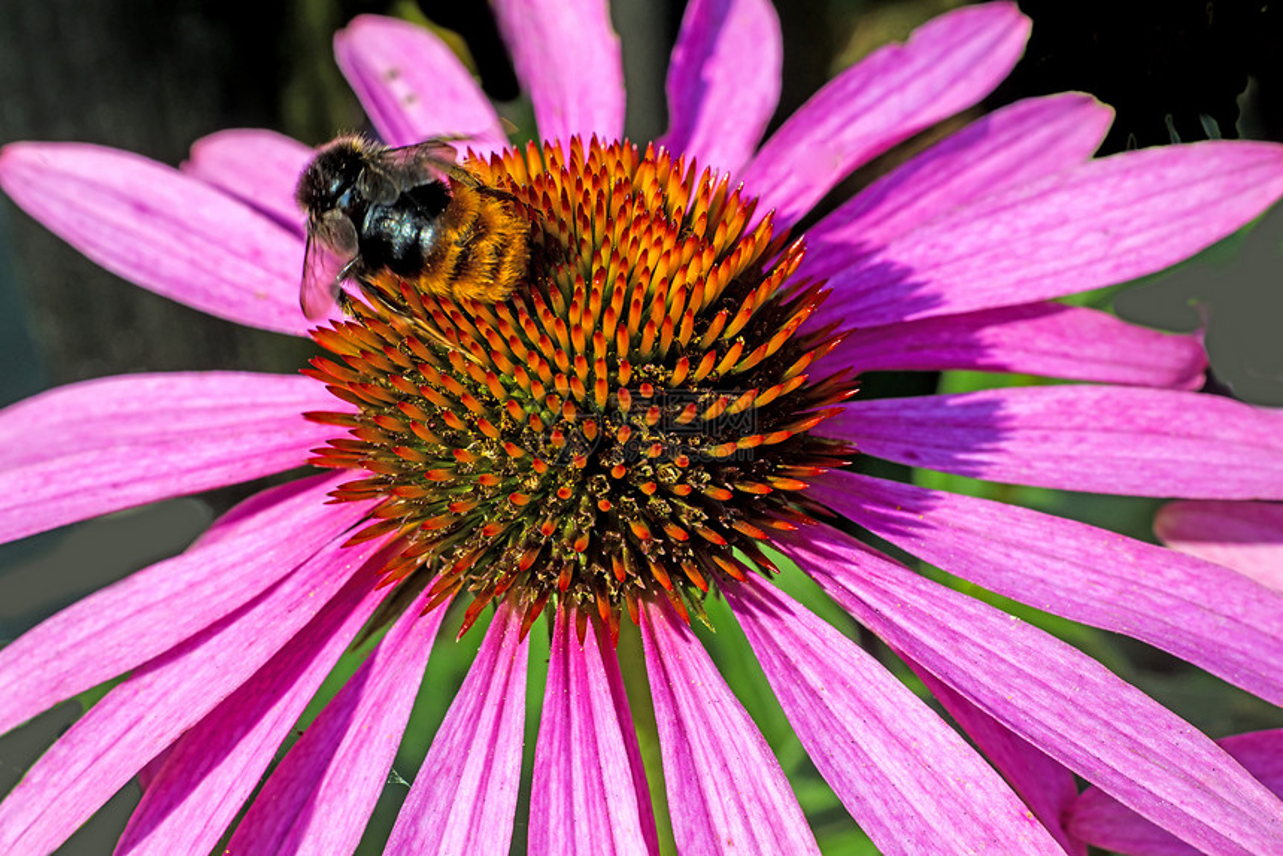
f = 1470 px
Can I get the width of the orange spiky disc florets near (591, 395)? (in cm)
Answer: Something like 3.2 cm.
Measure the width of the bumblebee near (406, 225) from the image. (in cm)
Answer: That'd be about 0.9 cm.
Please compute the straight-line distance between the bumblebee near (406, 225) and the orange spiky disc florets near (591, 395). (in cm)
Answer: ~1.5 cm
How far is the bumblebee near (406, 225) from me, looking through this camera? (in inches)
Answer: Its depth is about 3.5 in.
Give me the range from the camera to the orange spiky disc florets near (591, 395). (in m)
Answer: I'd say 0.088 m.
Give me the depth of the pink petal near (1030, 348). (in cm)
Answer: It's 9.8 cm away.
